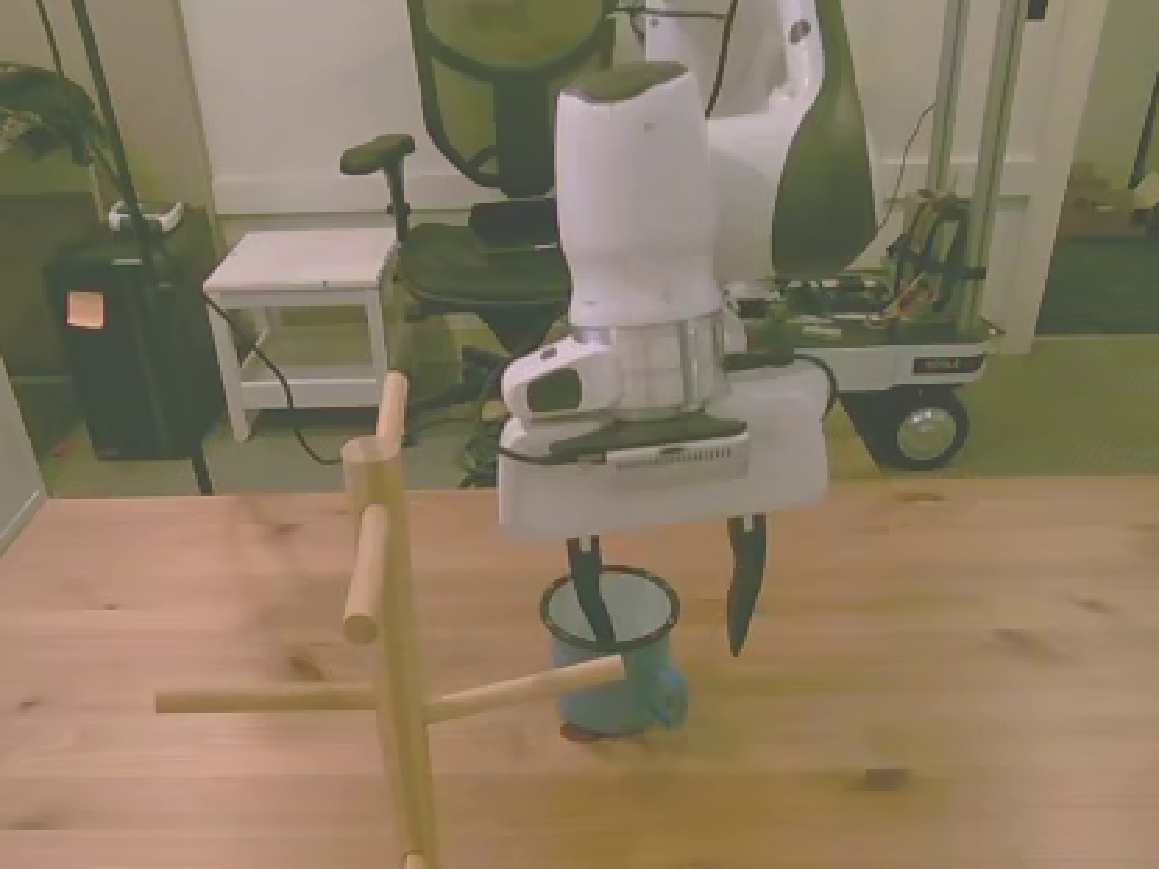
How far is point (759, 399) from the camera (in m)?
0.635
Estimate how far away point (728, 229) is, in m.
0.642
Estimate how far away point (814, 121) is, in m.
0.620
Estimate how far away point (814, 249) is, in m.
0.635
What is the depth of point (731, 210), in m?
0.635
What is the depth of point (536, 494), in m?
0.651
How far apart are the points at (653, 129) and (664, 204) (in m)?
0.037
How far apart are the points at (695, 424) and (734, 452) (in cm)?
2.9
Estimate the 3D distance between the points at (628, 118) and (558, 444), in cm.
18.0
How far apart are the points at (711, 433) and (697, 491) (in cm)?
3.5
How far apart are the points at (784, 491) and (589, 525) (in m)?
0.117
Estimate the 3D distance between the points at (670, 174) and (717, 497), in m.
0.187
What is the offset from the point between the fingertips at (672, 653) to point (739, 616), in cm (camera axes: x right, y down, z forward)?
3.9, -2.4, -1.9
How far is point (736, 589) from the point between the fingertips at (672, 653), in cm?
6.1
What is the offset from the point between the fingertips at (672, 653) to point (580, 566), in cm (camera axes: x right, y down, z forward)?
-6.1, -5.6, -3.4
